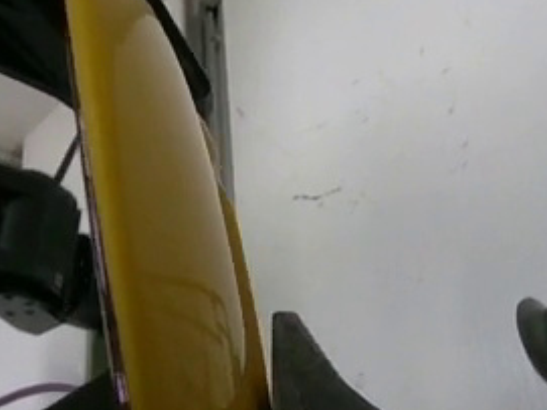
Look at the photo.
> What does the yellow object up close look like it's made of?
It looks like glossy plastic or glazed ceramic.
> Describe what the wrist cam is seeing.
A glossy yellow and cream dish-like object stands on edge close to the camera, with a scuffed white surface on the right and dark equipment on the left.
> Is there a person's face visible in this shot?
No, there's no face in view.
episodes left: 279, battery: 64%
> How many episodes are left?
279 episodes
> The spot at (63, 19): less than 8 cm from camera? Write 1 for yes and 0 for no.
0
